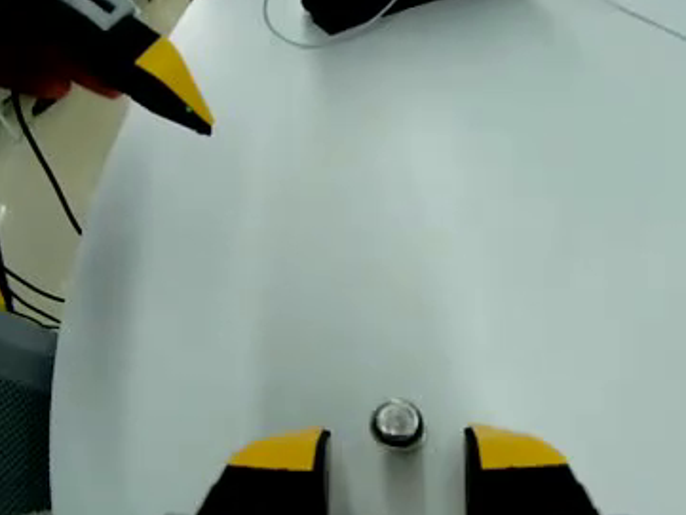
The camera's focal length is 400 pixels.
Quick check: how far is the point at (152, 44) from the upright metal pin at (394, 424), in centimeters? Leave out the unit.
17
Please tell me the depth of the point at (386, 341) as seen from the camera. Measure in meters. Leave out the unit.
0.18
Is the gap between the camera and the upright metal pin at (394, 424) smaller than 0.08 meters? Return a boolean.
False
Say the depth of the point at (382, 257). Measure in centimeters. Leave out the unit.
20
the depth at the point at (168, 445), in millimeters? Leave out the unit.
168
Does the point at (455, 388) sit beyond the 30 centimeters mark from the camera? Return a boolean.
False
